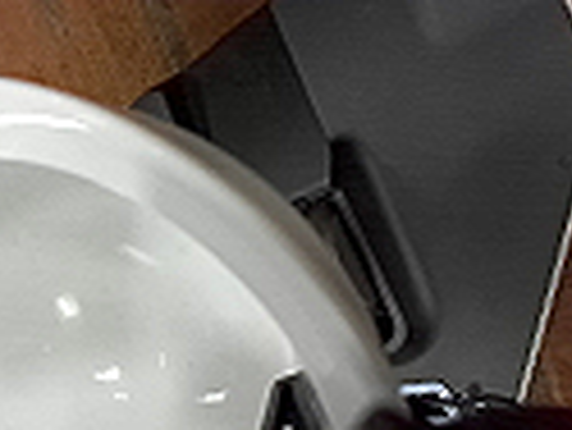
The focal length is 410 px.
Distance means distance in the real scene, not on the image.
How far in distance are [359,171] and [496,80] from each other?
5.52 inches

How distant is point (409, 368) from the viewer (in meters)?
0.431

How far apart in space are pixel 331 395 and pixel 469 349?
34.6 cm

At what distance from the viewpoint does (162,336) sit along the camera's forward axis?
156 mm

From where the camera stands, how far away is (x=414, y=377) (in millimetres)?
431

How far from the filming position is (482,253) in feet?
1.270

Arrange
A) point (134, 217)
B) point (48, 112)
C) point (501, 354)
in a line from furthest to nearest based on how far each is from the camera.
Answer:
point (501, 354) → point (134, 217) → point (48, 112)

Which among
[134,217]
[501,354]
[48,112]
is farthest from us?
[501,354]

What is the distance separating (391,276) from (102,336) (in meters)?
0.302

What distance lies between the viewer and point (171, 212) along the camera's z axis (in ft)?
0.348

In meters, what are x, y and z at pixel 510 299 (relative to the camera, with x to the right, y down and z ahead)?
(0.201, 0.076, 0.382)

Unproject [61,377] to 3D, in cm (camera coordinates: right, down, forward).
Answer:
(-8.6, 6.3, 15.5)

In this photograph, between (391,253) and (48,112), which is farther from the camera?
(391,253)

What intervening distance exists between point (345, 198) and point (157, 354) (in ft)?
0.913

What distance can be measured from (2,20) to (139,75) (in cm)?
45.4

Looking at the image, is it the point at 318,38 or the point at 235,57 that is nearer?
the point at 318,38

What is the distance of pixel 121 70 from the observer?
89.5 cm

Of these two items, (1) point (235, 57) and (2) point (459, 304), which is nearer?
(2) point (459, 304)

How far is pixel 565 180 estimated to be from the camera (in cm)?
35.2

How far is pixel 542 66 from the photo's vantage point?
34.7 centimetres

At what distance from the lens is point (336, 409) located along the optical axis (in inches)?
4.19

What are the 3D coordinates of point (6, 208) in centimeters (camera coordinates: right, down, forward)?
(-10.1, -0.2, 14.4)

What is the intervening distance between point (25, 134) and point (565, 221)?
39.2 cm
